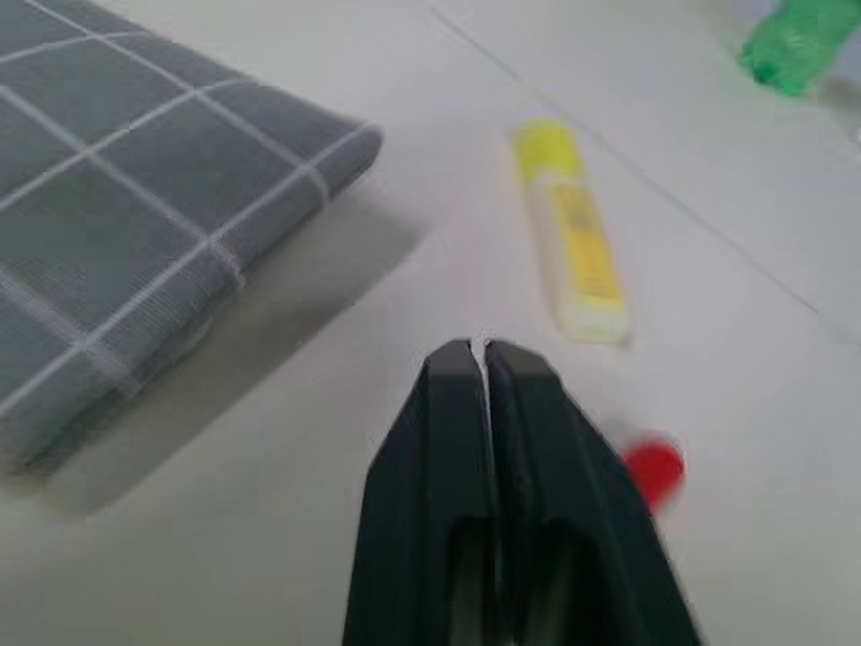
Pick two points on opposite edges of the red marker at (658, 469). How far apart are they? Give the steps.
Real size ≈ 1.6 cm
Endpoints: (642, 440), (672, 494)
Apparent size = sqrt((672 - 642)^2 + (494 - 440)^2) = 62 px
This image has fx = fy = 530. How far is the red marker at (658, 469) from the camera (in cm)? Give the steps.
Depth = focal length * real size / apparent size = 530 * 1.6 / 62 = 13.7 cm
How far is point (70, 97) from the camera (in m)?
0.15
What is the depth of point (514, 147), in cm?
25.0
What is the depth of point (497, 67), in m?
0.30
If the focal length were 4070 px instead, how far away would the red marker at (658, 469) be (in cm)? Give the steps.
Depth = focal length * real size / apparent size = 4070 * 1.6 / 62 = 105.0 cm
